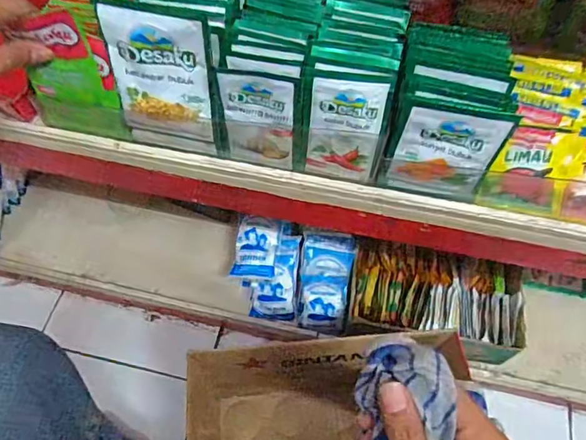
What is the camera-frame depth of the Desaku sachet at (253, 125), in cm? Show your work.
Opposite edges: (258, 72), (258, 164)
Physical size across the line of sight ~ 7.2 cm
Size in pixels = 164 - 72 = 92 px
Focal length ~ 470 px
Distance = focal length * physical size / size in pixels = 470 * 7.2 / 92 = 36.8 cm
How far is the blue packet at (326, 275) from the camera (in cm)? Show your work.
Opposite edges: (331, 232), (318, 331)
Physical size across the line of sight ~ 16.1 cm
Size in pixels = sqrt((331 - 318)**2 + (331 - 232)**2) = 100 px
Distance = focal length * physical size / size in pixels = 470 * 16.1 / 100 = 75.7 cm
